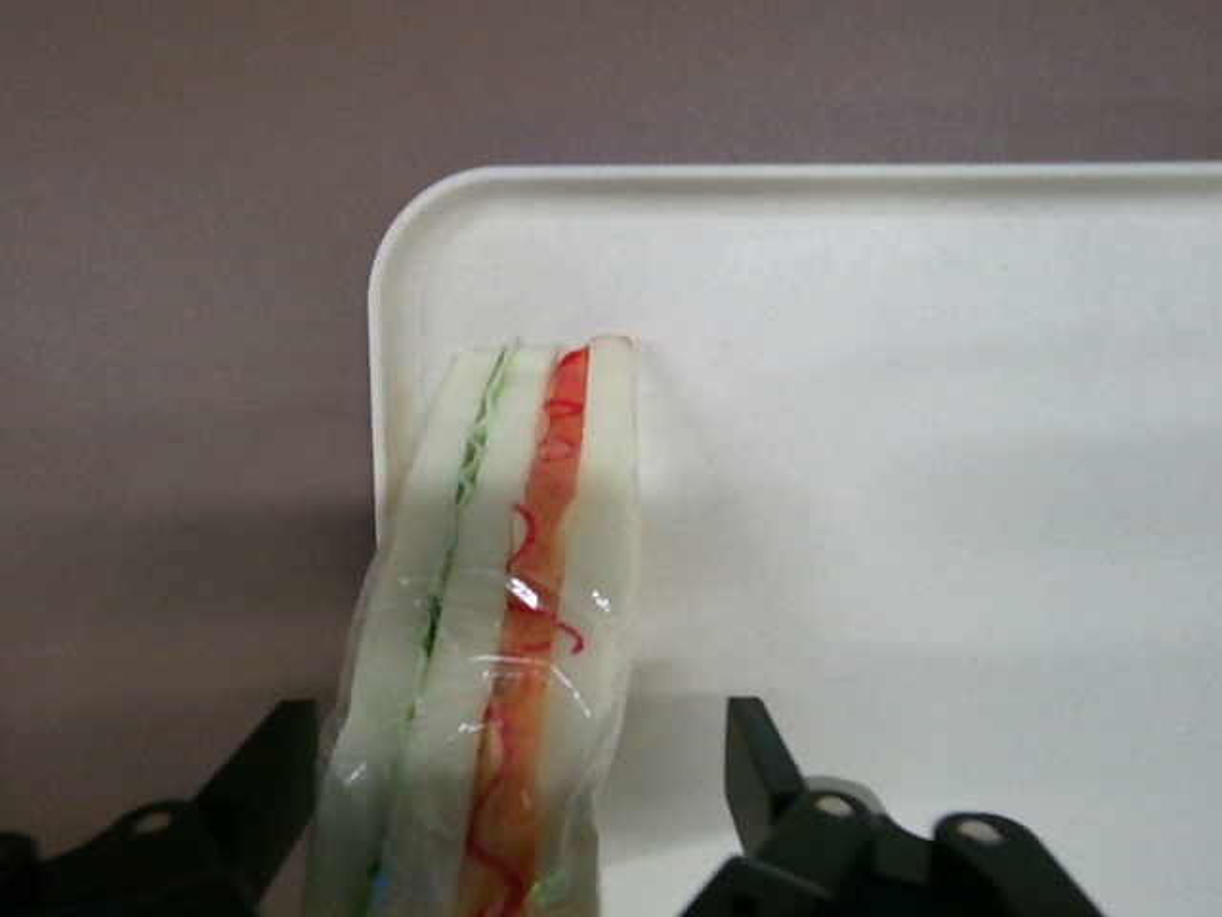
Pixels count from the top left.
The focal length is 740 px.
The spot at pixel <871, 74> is 0.0 centimetres above the table.
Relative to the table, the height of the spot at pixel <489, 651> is 6.9 centimetres.
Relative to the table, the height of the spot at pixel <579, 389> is 1.9 centimetres.
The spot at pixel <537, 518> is 4.6 centimetres above the table.
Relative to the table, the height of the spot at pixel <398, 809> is 8.7 centimetres.
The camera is 20.6 centimetres above the table.
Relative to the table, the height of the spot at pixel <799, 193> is 0.0 centimetres.
